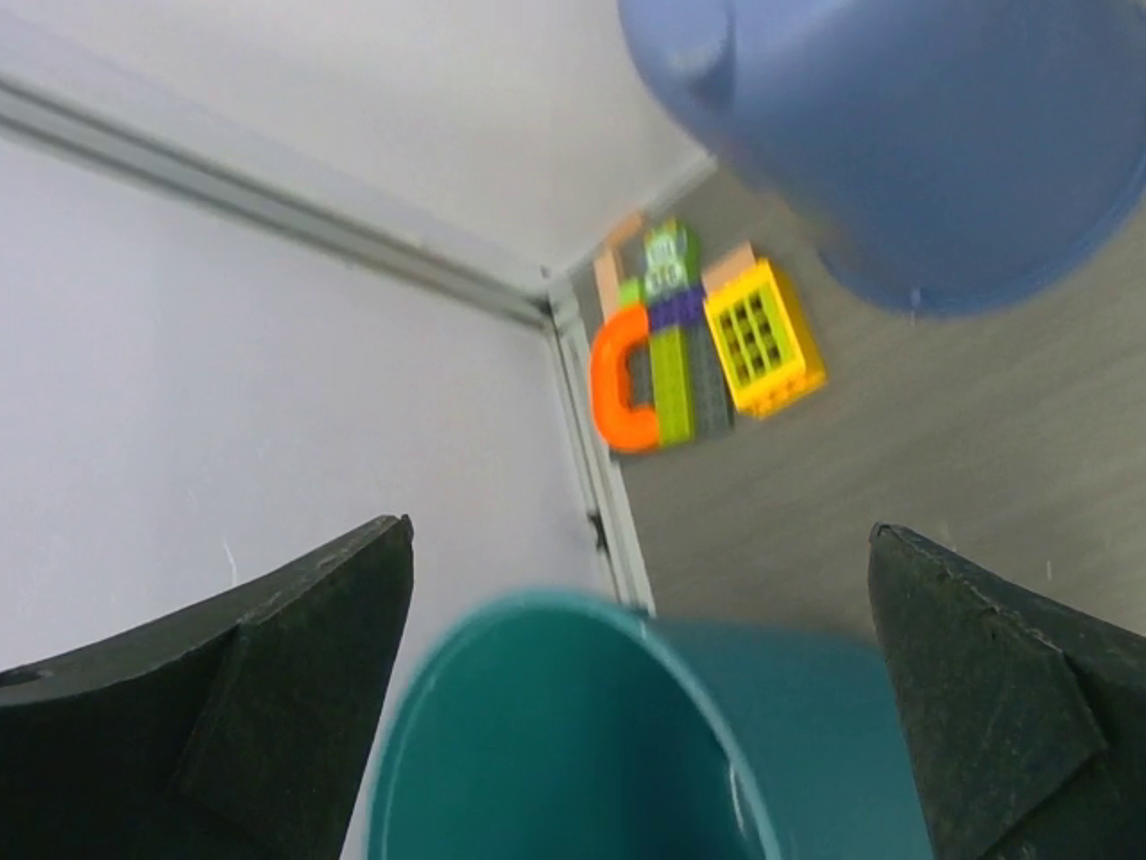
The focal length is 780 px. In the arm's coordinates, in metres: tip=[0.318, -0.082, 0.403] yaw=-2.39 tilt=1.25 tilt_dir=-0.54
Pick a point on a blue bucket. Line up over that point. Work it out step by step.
Blue bucket: pixel (949, 124)
Where the gripper would land: (1077, 612)
Gap right in the image ≈ 0.012 m (as if seen from straight overhead; perspective puts the point's pixel left of the landing spot)
Gap up in the image ≈ 0.209 m
Image right, in the arm's axes = (cos(yaw), sin(yaw)) = (cos(-2.39), sin(-2.39)) = (-0.731, -0.683)
Image up, in the arm's axes = (-sin(yaw), cos(yaw)) = (0.683, -0.731)
Move = gap right × image right + gap up × image up = 0.012 × (-0.731, -0.683) + 0.209 × (0.683, -0.731) = (0.134, -0.161) m
Target = tip + move = (0.318, -0.082) + (0.134, -0.161) = (0.452, -0.243) m
Distance to move = √(0.134² + (-0.161)²) = 0.209 m
Lined up before moving (within 0.02 m)? 0.209 ≥ 0.02, so no
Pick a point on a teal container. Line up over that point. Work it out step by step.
Teal container: pixel (611, 735)
Where the gripper would land: (1077, 612)
Gap right in the image ≈ -0.237 m
Gap up in the image ≈ -0.070 m
Image right, in the arm's axes = (cos(yaw), sin(yaw)) = (cos(-2.39), sin(-2.39)) = (-0.731, -0.683)
Image up, in the arm's axes = (-sin(yaw), cos(yaw)) = (0.683, -0.731)
Move = gap right × image right + gap up × image up = -0.237 × (-0.731, -0.683) + (-0.070) × (0.683, -0.731) = (0.125, 0.213) m
Target = tip + move = (0.318, -0.082) + (0.125, 0.213) = (0.443, 0.131) m
Distance to move = √(0.125² + 0.213²) = 0.247 m
Lined up before moving (within 0.02 m)? 0.247 ≥ 0.02, so no
